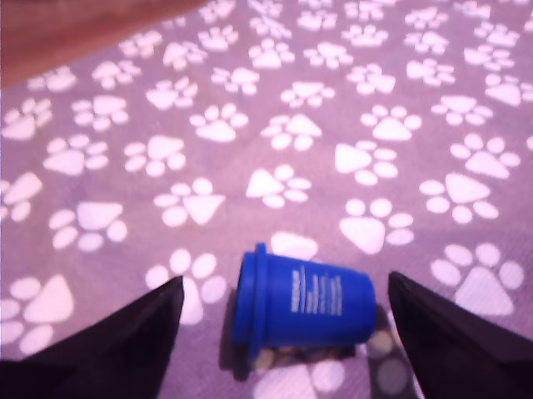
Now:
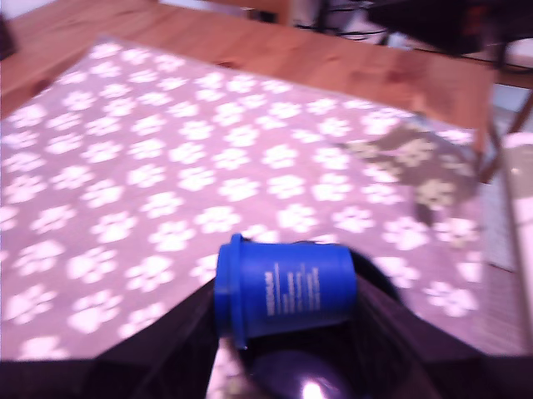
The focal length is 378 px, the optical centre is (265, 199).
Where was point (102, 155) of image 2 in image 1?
[366, 37]
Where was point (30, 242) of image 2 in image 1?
[277, 113]
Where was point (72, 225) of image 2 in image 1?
[332, 107]
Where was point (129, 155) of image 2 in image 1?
[404, 44]
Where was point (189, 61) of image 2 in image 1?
out of view
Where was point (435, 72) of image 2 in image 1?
out of view
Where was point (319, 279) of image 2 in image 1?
moved
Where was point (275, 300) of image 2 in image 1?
moved
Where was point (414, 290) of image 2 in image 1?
out of view
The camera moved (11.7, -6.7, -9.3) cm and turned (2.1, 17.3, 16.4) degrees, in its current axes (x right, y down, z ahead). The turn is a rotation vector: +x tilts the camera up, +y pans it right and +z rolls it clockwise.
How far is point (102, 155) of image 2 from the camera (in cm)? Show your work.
Same point in image 1: (366, 37)
Lens distortion: small
Without the rotation = (366, 37) rotated by (-2.1, -17.3, -16.4) degrees = (204, 50)
Parallax in y = 50 - 155 = -105 px
Pixels from centre = 50 - 199 = -149 px
Depth = (focal length * move down - pixels from centre * move ahead) / parallax = (378 * (-6.7) - (-149) * (-9.3)) / (-105) = (-2532.6 - 1385.7) / (-105) = -3918.3 / (-105) = 37.3 cm
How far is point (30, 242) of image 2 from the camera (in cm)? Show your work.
Same point in image 1: (277, 113)
Lens distortion: small
Without the rotation = (277, 113) rotated by (-2.1, -17.3, -16.4) degrees = (138, 141)
Parallax in x = 138 - 30 = 108 px
Pixels from centre = 138 - 265 = -127 px
Depth = (focal length * move right - pixels from centre * move ahead) / parallax = (378 * 11.7 - (-127) * (-9.3)) / 108 = (4422.6 - 1181.1) / 108 = 3241.5 / 108 = 30.0 cm
